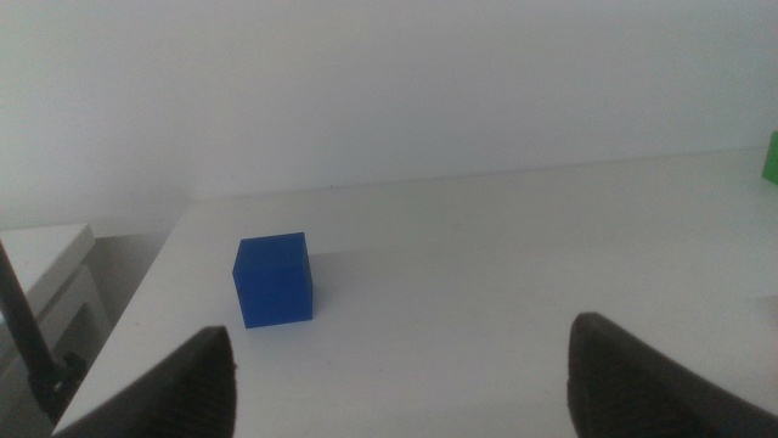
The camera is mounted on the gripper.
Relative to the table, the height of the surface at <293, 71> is 141 millimeters.
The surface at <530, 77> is 111 millimeters above the table.
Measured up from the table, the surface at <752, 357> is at 0 millimeters.
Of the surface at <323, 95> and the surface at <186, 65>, the surface at <323, 95> is lower.
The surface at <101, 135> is 92 millimeters above the table.
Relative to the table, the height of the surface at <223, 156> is 55 millimeters.
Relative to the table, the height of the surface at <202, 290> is 0 millimeters.
